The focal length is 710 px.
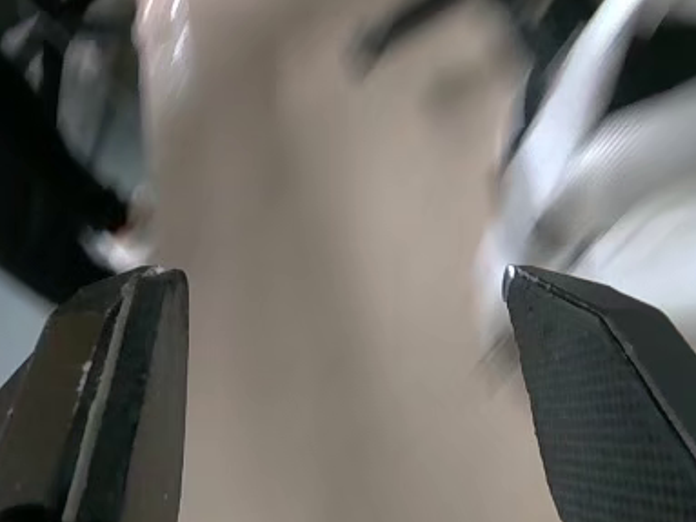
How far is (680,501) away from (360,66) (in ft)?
0.803

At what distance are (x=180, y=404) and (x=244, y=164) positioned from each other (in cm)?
21.8

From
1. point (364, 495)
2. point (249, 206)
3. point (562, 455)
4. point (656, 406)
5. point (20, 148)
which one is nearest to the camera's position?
point (656, 406)

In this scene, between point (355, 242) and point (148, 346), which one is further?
point (355, 242)

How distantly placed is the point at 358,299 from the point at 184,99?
5.66 inches

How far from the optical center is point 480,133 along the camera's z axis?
25.3cm

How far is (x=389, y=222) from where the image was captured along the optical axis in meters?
0.254

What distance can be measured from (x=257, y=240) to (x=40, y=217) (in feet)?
2.288

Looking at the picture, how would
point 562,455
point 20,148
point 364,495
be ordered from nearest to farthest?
point 562,455 < point 364,495 < point 20,148

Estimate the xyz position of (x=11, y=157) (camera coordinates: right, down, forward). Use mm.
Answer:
(-422, -129, 844)

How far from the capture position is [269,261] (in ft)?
0.883

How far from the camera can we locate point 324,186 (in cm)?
27.2

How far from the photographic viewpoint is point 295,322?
0.254m

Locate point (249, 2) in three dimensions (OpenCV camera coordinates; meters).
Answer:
(-0.048, -0.124, 0.333)

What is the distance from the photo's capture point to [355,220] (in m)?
0.260

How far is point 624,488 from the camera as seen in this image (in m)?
0.074

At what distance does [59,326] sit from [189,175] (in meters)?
0.241

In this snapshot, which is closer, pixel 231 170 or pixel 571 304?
pixel 571 304

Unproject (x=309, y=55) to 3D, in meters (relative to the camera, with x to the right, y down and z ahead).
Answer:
(-0.017, -0.089, 0.302)

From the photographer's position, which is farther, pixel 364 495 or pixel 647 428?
pixel 364 495

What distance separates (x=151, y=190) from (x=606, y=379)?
0.868 feet

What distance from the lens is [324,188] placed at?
10.71 inches

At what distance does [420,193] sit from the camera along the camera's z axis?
0.833 ft
